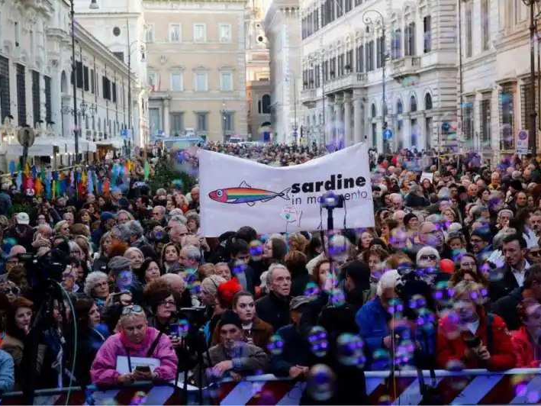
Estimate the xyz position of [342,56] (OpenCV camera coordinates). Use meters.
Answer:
(4.76, -9.70, 75.04)

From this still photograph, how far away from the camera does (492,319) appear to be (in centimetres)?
748

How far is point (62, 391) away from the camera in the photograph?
24.4 ft

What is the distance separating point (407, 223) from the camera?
13.7 m

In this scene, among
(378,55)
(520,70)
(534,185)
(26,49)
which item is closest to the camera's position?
(534,185)

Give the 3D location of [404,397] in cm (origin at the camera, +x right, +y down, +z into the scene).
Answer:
(88, 128, 744)

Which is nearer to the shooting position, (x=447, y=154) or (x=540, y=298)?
(x=540, y=298)

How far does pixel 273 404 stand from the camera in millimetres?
7438

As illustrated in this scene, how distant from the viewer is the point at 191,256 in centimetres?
1151

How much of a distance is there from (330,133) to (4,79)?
4061cm

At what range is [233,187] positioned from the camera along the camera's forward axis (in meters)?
12.6

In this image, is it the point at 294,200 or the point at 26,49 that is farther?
the point at 26,49

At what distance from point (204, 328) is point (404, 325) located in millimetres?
1639

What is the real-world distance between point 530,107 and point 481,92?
8348 mm

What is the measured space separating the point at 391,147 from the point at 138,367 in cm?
5550

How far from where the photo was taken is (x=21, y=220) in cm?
1593

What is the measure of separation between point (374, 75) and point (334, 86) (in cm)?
890

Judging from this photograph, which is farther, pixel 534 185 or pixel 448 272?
pixel 534 185

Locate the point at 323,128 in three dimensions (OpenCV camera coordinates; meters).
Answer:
(3.74, -5.22, 79.23)

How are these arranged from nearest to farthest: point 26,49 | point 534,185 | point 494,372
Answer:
point 494,372 → point 534,185 → point 26,49

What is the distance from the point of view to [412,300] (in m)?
7.24

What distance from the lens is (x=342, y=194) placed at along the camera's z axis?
487 inches

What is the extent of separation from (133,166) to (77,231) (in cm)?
2471
